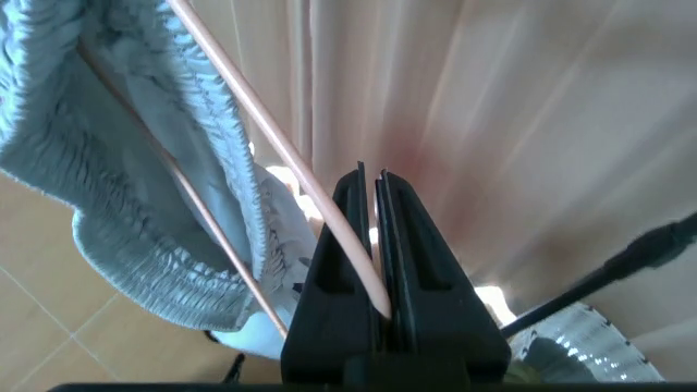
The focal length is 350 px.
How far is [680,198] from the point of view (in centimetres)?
59.2

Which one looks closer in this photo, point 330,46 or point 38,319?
point 330,46

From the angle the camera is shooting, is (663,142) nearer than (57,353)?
Yes

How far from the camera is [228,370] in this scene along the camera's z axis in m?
0.96

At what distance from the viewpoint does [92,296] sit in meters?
1.02

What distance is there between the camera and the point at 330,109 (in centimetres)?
86.1

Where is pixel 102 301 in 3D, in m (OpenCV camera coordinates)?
(-0.716, 0.303, 1.014)

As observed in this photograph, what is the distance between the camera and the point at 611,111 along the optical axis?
548 millimetres

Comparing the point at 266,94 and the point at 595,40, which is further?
the point at 266,94

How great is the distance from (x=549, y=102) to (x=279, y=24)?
530 mm

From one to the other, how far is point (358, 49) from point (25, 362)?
117.0cm

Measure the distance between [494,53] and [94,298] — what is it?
3.921 ft

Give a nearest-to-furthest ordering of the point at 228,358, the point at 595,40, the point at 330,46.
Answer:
the point at 595,40 < the point at 330,46 < the point at 228,358

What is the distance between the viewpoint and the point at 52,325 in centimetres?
97.4

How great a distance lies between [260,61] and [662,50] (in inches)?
28.90

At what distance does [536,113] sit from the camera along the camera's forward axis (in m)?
0.61

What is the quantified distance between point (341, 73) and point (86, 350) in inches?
39.33

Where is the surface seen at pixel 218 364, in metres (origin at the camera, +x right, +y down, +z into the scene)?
(-0.359, 0.460, 0.964)

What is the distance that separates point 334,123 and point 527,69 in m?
0.46

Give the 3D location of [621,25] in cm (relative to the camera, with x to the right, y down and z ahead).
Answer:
(35.4, -22.4, 45.8)

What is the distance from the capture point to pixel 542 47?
522mm

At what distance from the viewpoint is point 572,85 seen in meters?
0.54

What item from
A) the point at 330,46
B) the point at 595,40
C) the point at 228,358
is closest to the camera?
the point at 595,40
